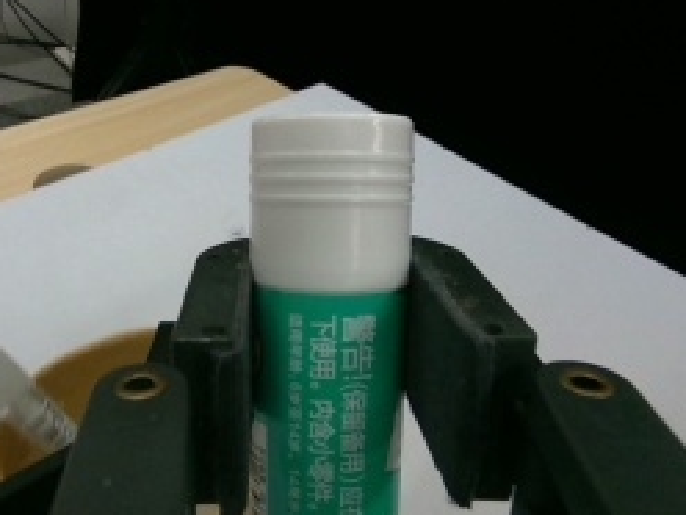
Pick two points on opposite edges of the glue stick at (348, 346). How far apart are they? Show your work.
Actual span ≈ 1.9 cm
Edges: (261, 344), (399, 348)
Apparent span = sqrt((399 - 261)^2 + (348 - 344)^2) = 138 px
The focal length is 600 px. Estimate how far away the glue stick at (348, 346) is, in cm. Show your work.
Depth = focal length * actual span / apparent span = 600 * 1.9 / 138 = 8.3 cm
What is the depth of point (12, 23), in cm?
201.0
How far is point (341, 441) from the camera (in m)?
0.082
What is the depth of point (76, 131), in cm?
44.7
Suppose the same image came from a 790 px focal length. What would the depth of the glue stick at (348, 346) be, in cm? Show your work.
Depth = focal length * actual span / apparent span = 790 * 1.9 / 138 = 10.9 cm
